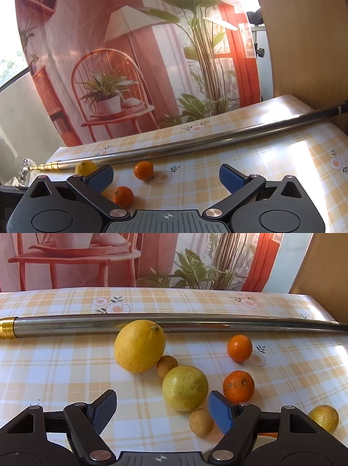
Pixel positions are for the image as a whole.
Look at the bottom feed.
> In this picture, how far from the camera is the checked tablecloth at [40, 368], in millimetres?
Approximately 225 mm.
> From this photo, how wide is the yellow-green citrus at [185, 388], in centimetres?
That'd be about 4.7 cm.
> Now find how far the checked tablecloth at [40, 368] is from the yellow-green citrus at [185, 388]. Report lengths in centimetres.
Just about 17.6 cm.
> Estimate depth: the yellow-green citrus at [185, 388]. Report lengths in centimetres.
It's 19.3 cm away.
